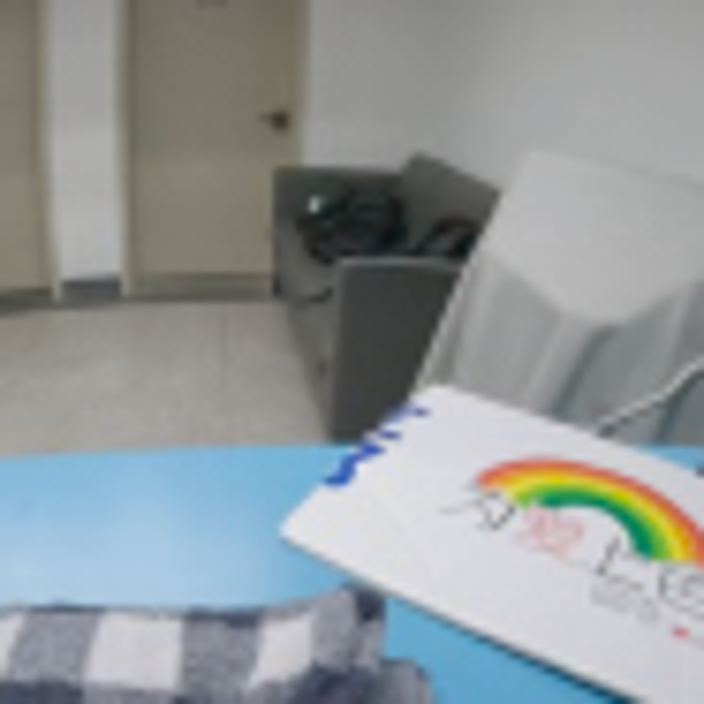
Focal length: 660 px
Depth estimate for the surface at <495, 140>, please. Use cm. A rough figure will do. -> roughly 263 cm
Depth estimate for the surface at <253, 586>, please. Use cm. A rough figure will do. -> roughly 31 cm
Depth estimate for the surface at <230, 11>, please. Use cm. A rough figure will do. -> roughly 316 cm
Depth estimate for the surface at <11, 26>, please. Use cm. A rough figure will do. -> roughly 292 cm
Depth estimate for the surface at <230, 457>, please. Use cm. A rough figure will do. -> roughly 42 cm
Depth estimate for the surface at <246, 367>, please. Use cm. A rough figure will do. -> roughly 269 cm
